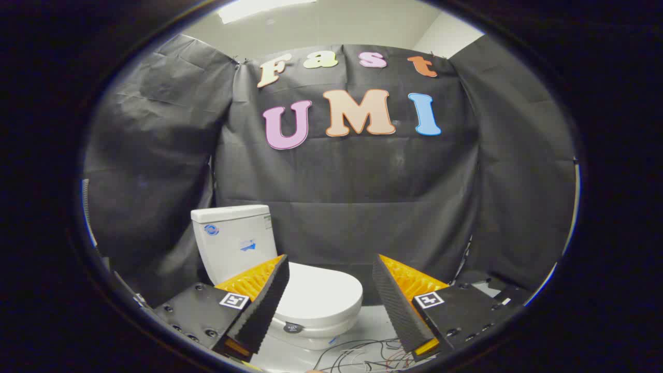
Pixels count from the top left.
I'd like to know which is nearer the camera: the spot at pixel (195,181) or the spot at pixel (209,240). Use a full sentence. Comparing the spot at pixel (195,181) with the spot at pixel (209,240), the nearer to the camera is the spot at pixel (209,240).
I'd like to know which is nearer the camera: the spot at pixel (279,164) or the spot at pixel (251,247). Use a full sentence. Comparing the spot at pixel (279,164) with the spot at pixel (251,247), the nearer to the camera is the spot at pixel (251,247).
Estimate how far from the lens the spot at pixel (293,98) is. Give it in metres. Use a full sentence. Seen from the camera, the spot at pixel (293,98) lies at a depth of 0.778 m.
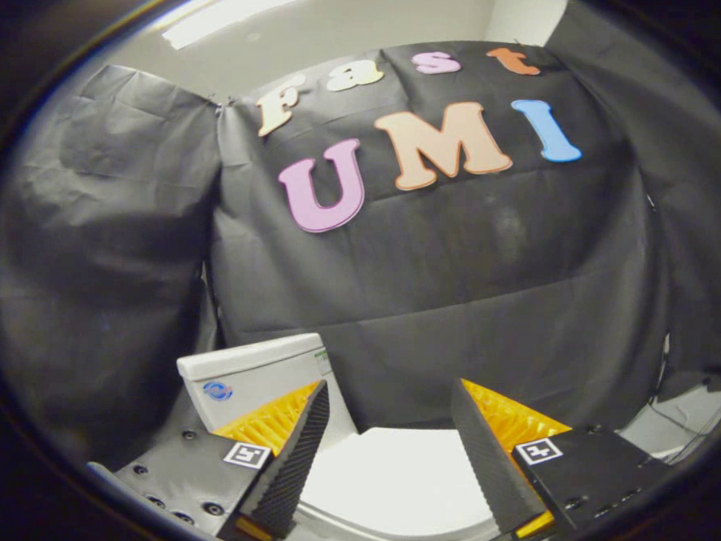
I'd like to know which is nearer the camera: the white tank at (257,377) or the spot at pixel (384,355). Use a full sentence. Comparing the white tank at (257,377) with the spot at pixel (384,355), the nearer to the camera is the white tank at (257,377).
I'd like to know which is nearer the camera: the spot at pixel (392,155) or the spot at pixel (241,176). Use a full sentence. Comparing the spot at pixel (392,155) with the spot at pixel (241,176), the nearer to the camera is the spot at pixel (392,155).
Estimate how far from the lens the spot at pixel (549,267) is. Give it in metres. Use a full sentence. Seen from the camera, the spot at pixel (549,267) lies at a depth of 0.562 m.
